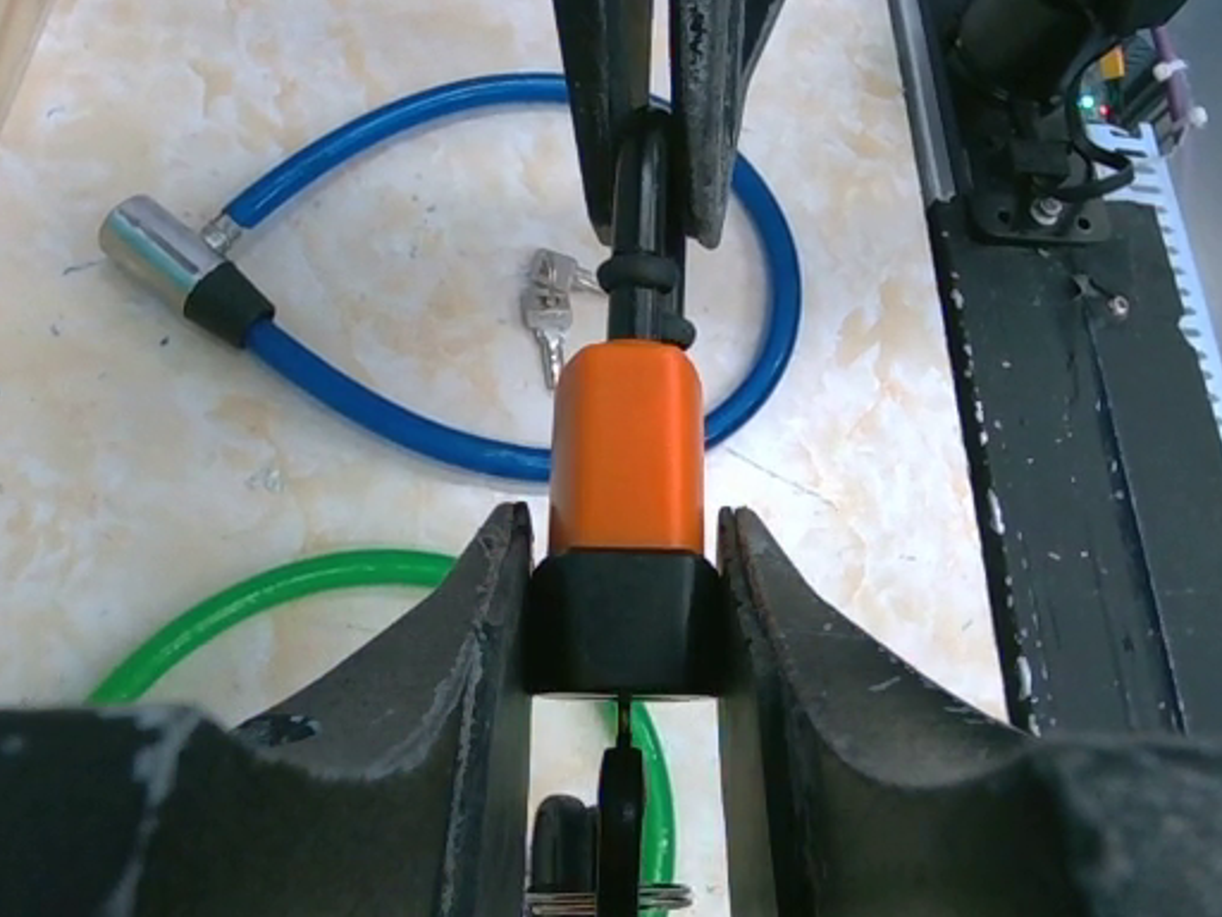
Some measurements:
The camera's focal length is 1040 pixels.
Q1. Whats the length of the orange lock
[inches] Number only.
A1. 1.0

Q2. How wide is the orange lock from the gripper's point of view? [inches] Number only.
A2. 0.7

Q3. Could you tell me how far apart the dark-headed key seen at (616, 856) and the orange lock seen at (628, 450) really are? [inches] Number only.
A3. 1.8

